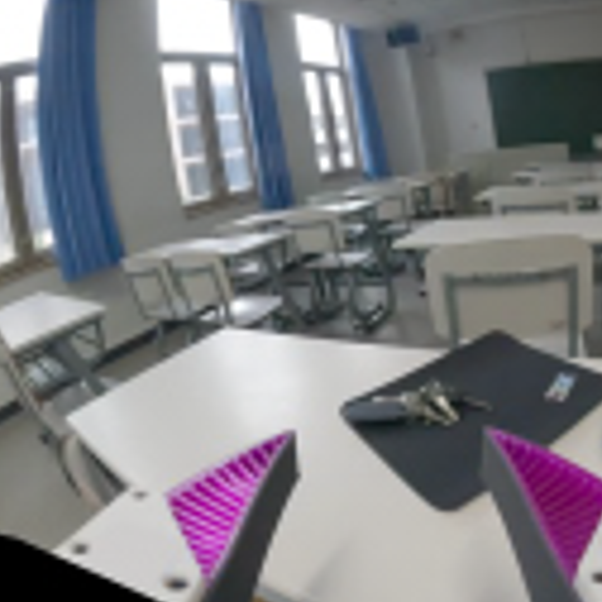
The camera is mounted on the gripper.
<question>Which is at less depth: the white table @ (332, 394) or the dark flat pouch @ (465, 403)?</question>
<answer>The dark flat pouch</answer>
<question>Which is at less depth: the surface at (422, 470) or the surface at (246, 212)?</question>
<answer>The surface at (422, 470)</answer>
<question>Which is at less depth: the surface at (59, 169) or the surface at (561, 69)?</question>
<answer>The surface at (59, 169)</answer>
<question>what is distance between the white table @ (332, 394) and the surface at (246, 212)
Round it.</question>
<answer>Approx. 13 feet</answer>
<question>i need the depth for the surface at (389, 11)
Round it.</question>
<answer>Approx. 16 feet</answer>
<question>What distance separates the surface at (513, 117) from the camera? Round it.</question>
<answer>Approx. 18 feet</answer>
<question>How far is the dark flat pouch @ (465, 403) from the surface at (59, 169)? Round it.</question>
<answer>Approx. 10 feet</answer>
